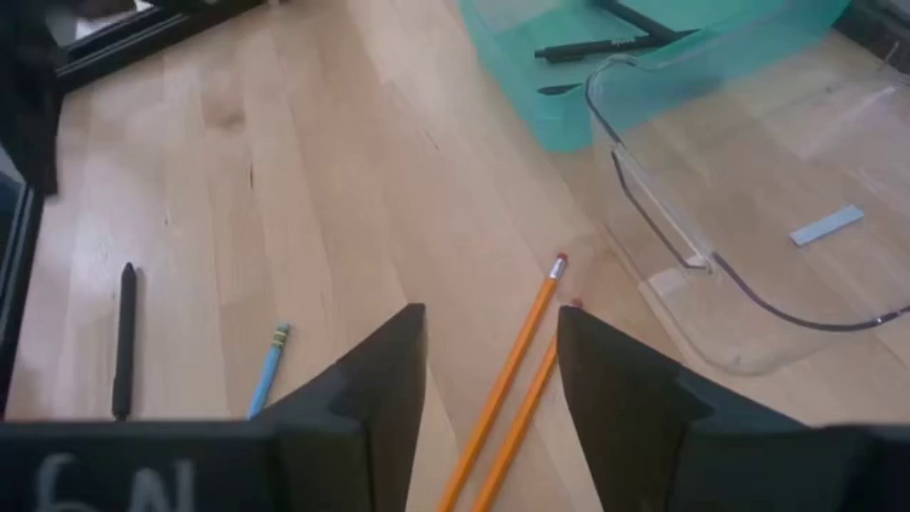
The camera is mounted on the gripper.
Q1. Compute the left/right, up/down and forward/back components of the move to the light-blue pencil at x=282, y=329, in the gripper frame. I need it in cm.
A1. 13.3cm to the left, 10.8cm down, 19.3cm forward

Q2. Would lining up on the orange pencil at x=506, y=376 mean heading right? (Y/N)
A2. Y

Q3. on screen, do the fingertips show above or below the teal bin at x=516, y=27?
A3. below

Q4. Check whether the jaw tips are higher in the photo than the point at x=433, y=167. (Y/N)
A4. N

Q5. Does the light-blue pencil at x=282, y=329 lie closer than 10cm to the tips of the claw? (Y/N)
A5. N

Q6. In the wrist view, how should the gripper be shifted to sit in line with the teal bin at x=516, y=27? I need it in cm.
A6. 4.9cm to the right, 10.6cm up

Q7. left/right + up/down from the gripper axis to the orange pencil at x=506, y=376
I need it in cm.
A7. 2.2cm to the right, 10.8cm down

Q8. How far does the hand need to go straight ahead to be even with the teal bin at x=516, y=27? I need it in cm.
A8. 38.9cm

